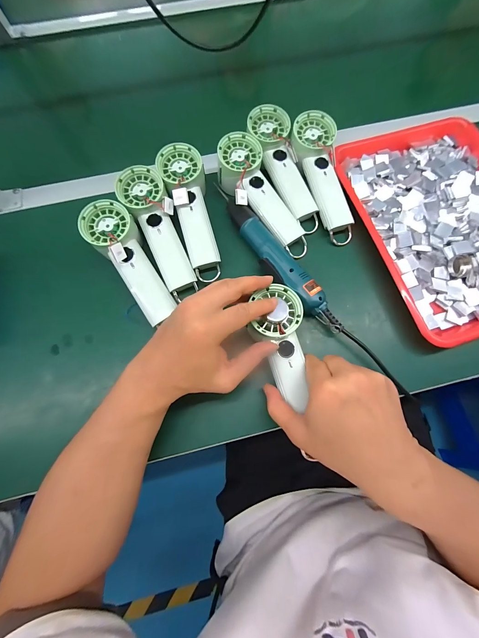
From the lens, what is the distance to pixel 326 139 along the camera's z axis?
376mm

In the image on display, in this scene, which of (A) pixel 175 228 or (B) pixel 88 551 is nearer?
(B) pixel 88 551

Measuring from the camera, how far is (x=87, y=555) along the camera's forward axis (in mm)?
256

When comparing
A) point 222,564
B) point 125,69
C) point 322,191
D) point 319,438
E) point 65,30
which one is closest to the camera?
point 319,438

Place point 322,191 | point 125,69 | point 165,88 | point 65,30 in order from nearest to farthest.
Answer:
1. point 322,191
2. point 65,30
3. point 125,69
4. point 165,88

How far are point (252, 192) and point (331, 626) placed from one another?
1.484ft

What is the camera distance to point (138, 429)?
25.7cm

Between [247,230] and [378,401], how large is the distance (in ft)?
0.847

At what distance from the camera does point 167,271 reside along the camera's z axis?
13.85 inches

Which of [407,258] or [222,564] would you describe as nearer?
[407,258]

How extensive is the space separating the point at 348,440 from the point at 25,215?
730 millimetres

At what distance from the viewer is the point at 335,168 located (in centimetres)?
38.1

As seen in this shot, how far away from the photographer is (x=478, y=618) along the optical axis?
212 mm

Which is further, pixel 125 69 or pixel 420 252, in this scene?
pixel 125 69

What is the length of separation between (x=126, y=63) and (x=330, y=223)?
1105 mm

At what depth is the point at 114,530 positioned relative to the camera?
27.3 cm

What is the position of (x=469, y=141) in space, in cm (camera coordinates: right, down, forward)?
(37.2, -28.9, 41.0)

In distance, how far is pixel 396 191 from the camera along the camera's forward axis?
1.275ft

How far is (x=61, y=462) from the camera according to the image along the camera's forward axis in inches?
10.70

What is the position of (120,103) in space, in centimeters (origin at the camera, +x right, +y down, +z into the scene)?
(-46.6, -84.5, 98.5)

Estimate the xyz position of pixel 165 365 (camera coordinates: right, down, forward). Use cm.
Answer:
(-7.0, 4.3, 25.1)

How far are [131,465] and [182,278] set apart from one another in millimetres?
218

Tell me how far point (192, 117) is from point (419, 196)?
46.17 inches
